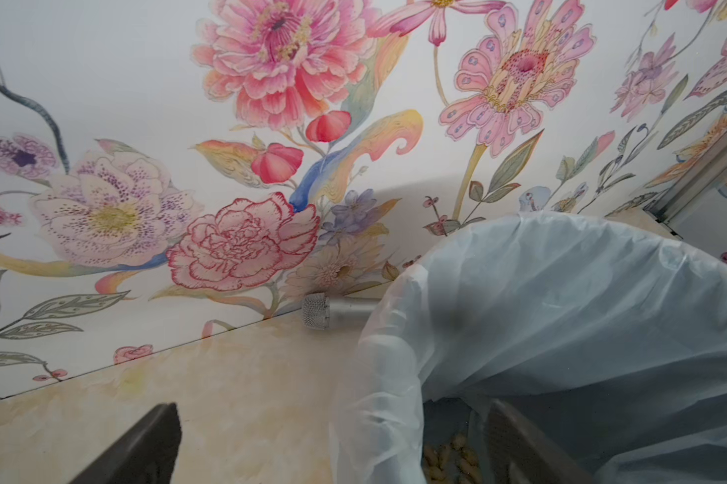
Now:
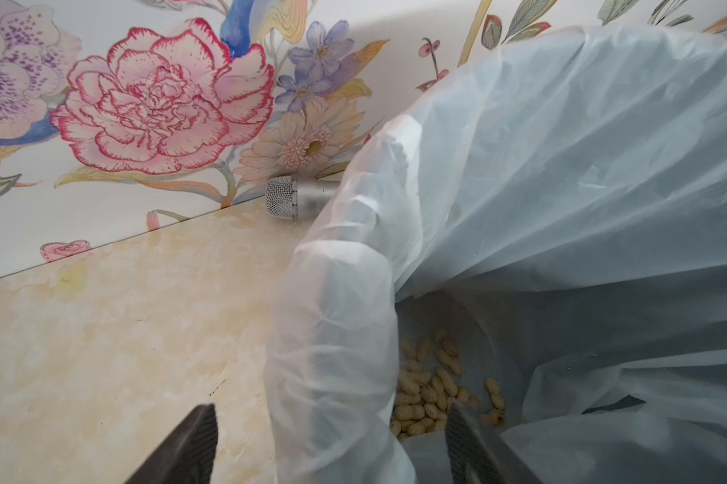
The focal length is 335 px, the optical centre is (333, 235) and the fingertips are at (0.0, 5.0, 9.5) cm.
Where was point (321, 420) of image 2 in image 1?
[383, 435]
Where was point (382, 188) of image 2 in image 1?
[407, 306]
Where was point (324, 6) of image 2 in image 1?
[357, 182]
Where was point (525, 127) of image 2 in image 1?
[496, 267]
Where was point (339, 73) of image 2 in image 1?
[365, 220]
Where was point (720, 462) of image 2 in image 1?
out of view
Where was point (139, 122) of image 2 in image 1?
[222, 254]
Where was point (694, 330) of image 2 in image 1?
[659, 424]
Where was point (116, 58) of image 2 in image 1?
[221, 215]
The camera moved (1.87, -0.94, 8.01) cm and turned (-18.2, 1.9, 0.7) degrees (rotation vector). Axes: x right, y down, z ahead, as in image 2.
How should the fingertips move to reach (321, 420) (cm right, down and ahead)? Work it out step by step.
Same point in image 1: (383, 435)
Lens distortion: small
With the camera's turn undone = (383, 435) rotated by (18.2, -1.9, -0.7) degrees = (368, 309)
Shift in y = 309 − 420 = -111 px
Pixels from centre = 309 − 235 = 74 px
Depth = (focal length × move down − pixels from centre × move ahead) ÷ shift = (335 × (-0.94) − 74 × 8.01) ÷ (-111) = (-314.9 − 592.74) ÷ (-111) = -907.64 ÷ (-111) = 8.2 cm
Right of the camera ≈ -0.3 cm
Down from the camera ≈ 4.2 cm
Offset = (right, down, depth) − fingertips = (-0.3, 4.2, 8.2) − (0.0, 5.0, 9.5) = (-0.3, -0.8, -1.3) cm
Between the fingers? maybe
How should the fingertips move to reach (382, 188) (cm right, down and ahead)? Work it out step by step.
Same point in image 1: (407, 306)
Lens distortion: small
With the camera's turn undone = (407, 306) rotated by (18.2, -1.9, -0.7) degrees = (394, 197)
Shift in x = 394 − 382 = 12 px
Pixels from centre = 394 − 333 = 61 px
Depth = (focal length × move right − pixels from centre × move ahead) ÷ shift = (335 × 1.87 − 61 × 8.01) ÷ 12 = (626.45 − 488.61) ÷ 12 = 137.84 ÷ 12 = 11.5 cm
Right of the camera = (x − centre x) × depth ÷ focal length = (382 − 333) × 11.5 ÷ 335 = 1.7 cm
Down from the camera = (y − centre y) × depth ÷ focal length = (188 − 235) × 11.5 ÷ 335 = -1.6 cm
Offset = (right, down, depth) − fingertips = (1.7, -1.6, 11.5) − (0.0, 5.0, 9.5) = (1.7, -6.6, 2.0) cm
Between the fingers? no
